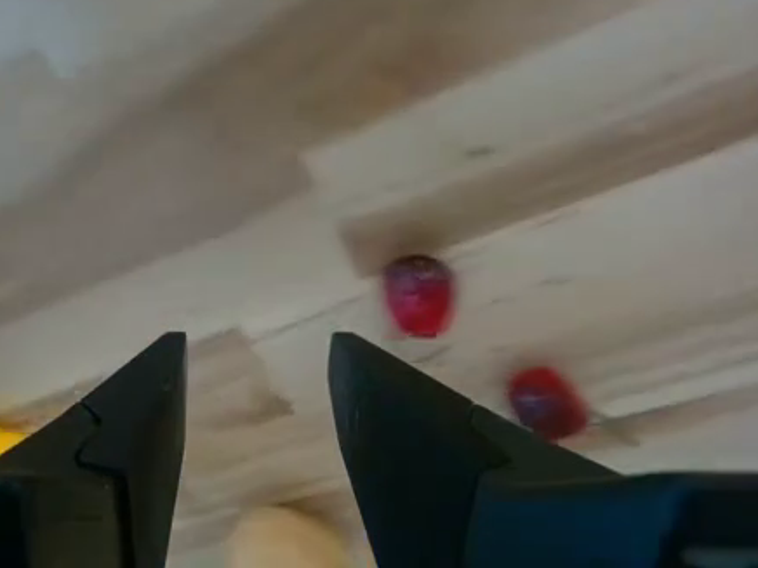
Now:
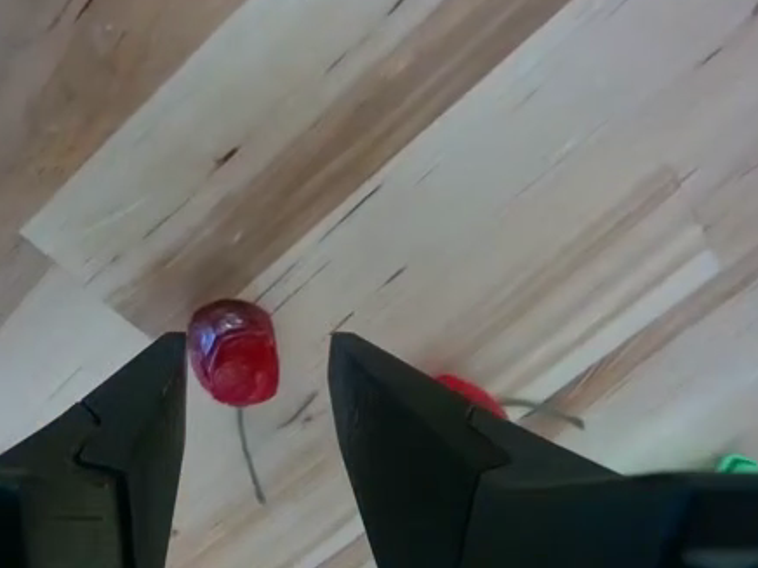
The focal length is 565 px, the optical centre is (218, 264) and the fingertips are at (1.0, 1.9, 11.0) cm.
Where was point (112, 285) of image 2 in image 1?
[347, 217]
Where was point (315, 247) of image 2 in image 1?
[508, 238]
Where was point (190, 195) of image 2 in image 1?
[434, 172]
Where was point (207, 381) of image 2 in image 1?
[402, 310]
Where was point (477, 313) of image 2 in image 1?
[609, 328]
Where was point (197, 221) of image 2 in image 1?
[433, 191]
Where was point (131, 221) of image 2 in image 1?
[384, 175]
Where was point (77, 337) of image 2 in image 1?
[302, 246]
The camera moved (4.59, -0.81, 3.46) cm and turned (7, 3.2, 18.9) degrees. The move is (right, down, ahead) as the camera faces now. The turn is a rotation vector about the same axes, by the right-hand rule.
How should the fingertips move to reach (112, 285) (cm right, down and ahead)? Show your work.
In image 1: (347, 217)
Lens distortion: small
Corrected for the turn = (347, 217) rotated by (-7, -3.2, -18.9) degrees = (303, 252)
Shift in x = 303 - 112 = 191 px
Pixels from centre = 303 - 218 = 85 px
Depth = (focal length * move right - pixels from centre * move ahead) / shift = (565 * 4.59 - 85 * 3.46) / 191 = (2593.35 - 294.1) / 191 = 2299.25 / 191 = 12.0 cm
Right of the camera = (x - centre x) * depth / focal length = (112 - 218) * 12.0 / 565 = -2.3 cm
Down from the camera = (y - centre y) * depth / focal length = (285 - 264) * 12.0 / 565 = 0.4 cm
From the fingertips = (right, down, depth) - fingertips = (-2.3, 0.4, 12.0) - (1.0, 1.9, 11.0) = (-3.3, -1.5, 1.0) cm
Is that point where the fingertips would close? maybe
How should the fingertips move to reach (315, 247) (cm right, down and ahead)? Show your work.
In image 1: (508, 238)
Lens distortion: small
Corrected for the turn = (508, 238) rotated by (-7, -3.2, -18.9) degrees = (456, 221)
Shift in x = 456 - 315 = 141 px
Pixels from centre = 456 - 218 = 238 px
Depth = (focal length * move right - pixels from centre * move ahead) / shift = (565 * 4.59 - 238 * 3.46) / 141 = (2593.35 - 823.48) / 141 = 1769.87 / 141 = 12.6 cm
Right of the camera = (x - centre x) * depth / focal length = (315 - 218) * 12.6 / 565 = 2.2 cm
Down from the camera = (y - centre y) * depth / focal length = (247 - 264) * 12.6 / 565 = -0.4 cm
From the fingertips = (right, down, depth) - fingertips = (2.2, -0.4, 12.6) - (1.0, 1.9, 11.0) = (1.2, -2.3, 1.6) cm
Is that point where the fingertips would close? no
